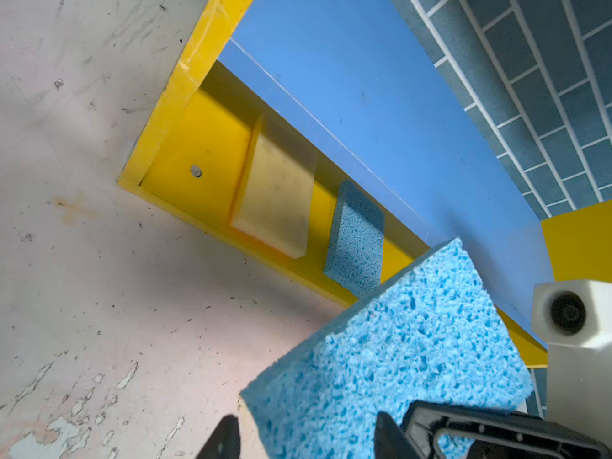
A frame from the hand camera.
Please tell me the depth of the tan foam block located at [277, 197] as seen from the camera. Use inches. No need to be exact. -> 11
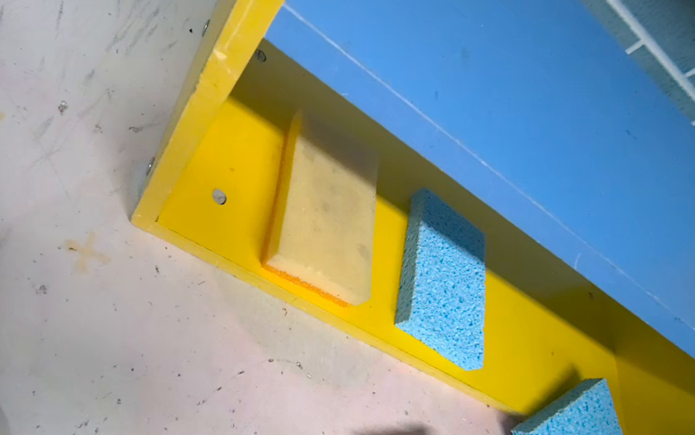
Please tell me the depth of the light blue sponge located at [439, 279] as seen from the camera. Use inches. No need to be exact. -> 13
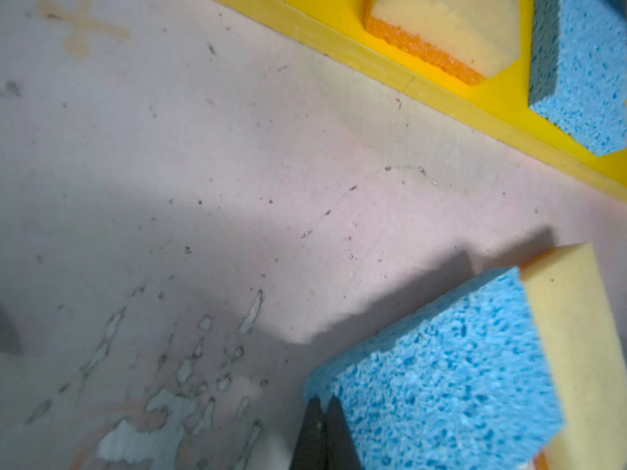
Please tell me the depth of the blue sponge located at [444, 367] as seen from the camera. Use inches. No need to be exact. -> 4
